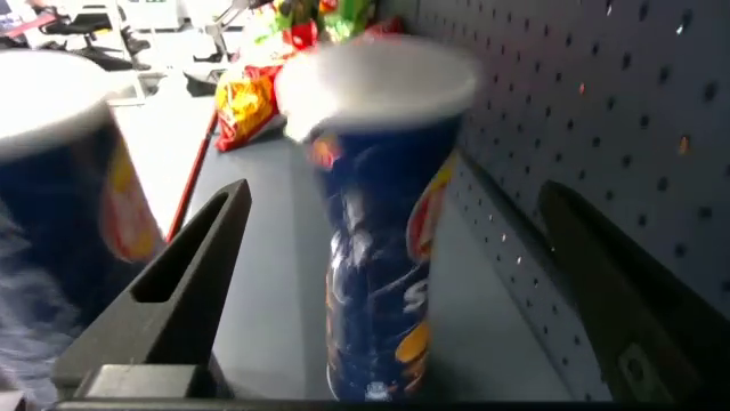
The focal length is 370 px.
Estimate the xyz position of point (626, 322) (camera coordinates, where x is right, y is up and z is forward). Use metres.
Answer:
(0.057, -0.025, 0.081)

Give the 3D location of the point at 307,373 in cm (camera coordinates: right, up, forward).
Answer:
(-3.9, -11.7, 26.0)

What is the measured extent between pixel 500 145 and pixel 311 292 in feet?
0.719

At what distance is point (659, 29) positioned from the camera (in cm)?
19.7

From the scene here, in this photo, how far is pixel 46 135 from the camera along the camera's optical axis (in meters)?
0.103

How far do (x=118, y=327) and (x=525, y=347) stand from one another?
0.264m

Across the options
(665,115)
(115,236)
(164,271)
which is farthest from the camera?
(665,115)

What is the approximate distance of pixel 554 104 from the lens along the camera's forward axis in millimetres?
278

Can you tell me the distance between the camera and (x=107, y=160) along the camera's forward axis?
0.122 meters

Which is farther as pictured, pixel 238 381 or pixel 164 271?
pixel 238 381

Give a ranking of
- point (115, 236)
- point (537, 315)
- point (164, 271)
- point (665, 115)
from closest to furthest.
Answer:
point (164, 271), point (115, 236), point (665, 115), point (537, 315)

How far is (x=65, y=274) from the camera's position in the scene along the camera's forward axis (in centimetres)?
11.6

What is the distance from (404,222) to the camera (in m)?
0.138

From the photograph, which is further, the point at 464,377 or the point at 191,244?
the point at 464,377

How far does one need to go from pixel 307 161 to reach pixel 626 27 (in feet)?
1.117

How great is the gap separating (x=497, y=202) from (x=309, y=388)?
8.84 inches

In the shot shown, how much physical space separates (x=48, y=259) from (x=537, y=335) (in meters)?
0.287

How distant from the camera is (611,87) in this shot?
0.750 ft

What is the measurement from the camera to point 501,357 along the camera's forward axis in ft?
0.853

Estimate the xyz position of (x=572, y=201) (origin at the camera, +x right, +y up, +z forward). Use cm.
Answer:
(6.1, 0.1, 10.8)

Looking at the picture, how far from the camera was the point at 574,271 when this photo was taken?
0.102 m

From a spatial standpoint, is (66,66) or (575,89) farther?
(575,89)

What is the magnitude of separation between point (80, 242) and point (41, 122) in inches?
1.46
